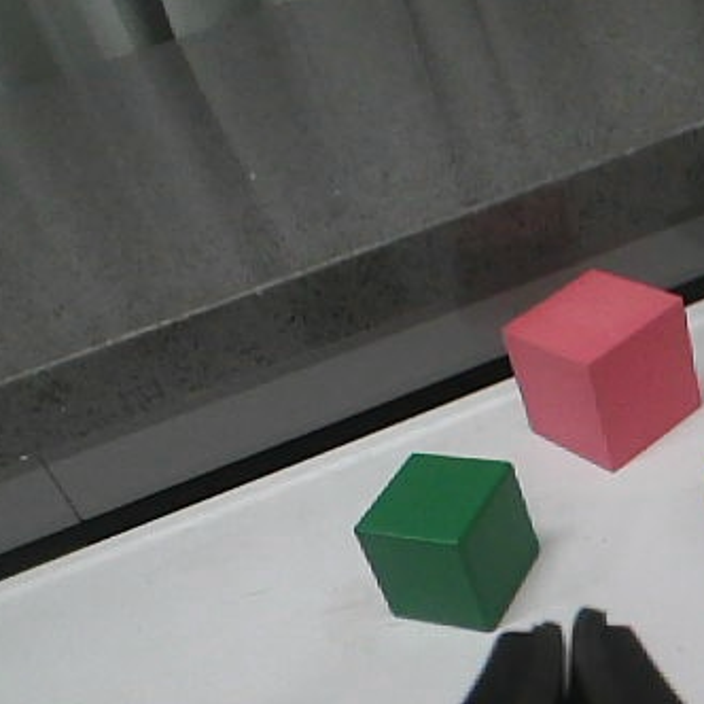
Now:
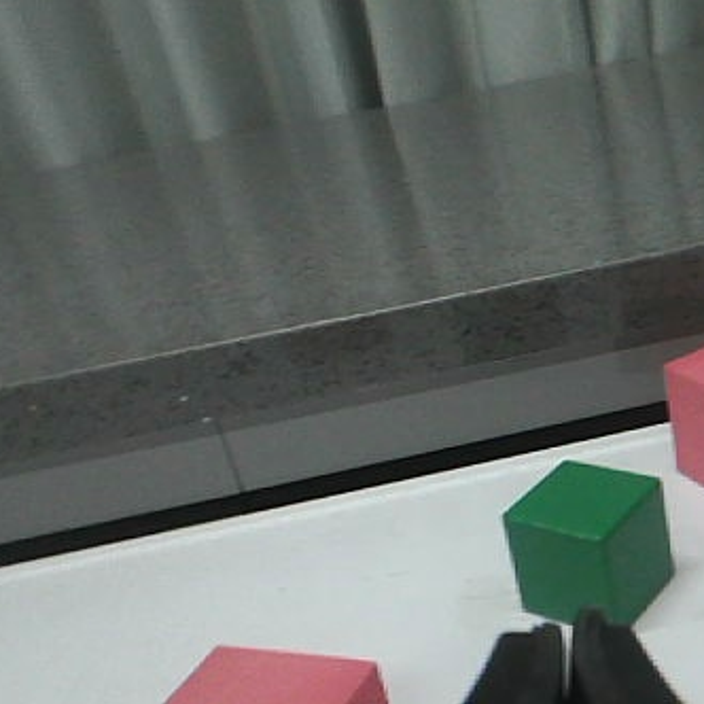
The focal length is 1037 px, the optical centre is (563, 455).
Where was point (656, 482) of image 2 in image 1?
[507, 466]
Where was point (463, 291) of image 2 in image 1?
[277, 278]
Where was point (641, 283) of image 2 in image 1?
[465, 241]
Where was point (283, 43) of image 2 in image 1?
out of view
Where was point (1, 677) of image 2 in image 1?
out of view
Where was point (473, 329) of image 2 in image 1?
[297, 316]
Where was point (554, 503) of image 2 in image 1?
[406, 506]
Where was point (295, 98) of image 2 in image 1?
[74, 40]
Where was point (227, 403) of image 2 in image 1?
[45, 436]
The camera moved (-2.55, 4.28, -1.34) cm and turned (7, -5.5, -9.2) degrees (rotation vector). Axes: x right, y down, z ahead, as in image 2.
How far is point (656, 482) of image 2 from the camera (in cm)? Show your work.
Same point in image 1: (507, 466)
Lens distortion: small
With the camera's turn undone = (507, 466) rotated by (-7, 5.5, 9.2) degrees = (595, 592)
Parallax in y = 592 - 482 = 110 px
Pixels from centre = 592 - 455 = 137 px
Depth = (focal length × move down - pixels from centre × move ahead) / parallax = (1037 × 4.28 - 137 × (-1.34)) / 110 = (4438.36 - (-183.58)) / 110 = 4621.94 / 110 = 42.0 cm
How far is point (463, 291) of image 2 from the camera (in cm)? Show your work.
Same point in image 1: (277, 278)
Lens distortion: small
With the camera's turn undone = (277, 278) rotated by (-7, 5.5, 9.2) degrees = (406, 374)
Parallax in y = 374 - 291 = 83 px
Pixels from centre = 374 - 455 = -81 px
Depth = (focal length × move down - pixels from centre × move ahead) / parallax = (1037 × 4.28 - (-81) × (-1.34)) / 83 = (4438.36 - 108.54) / 83 = 4329.82 / 83 = 52.2 cm
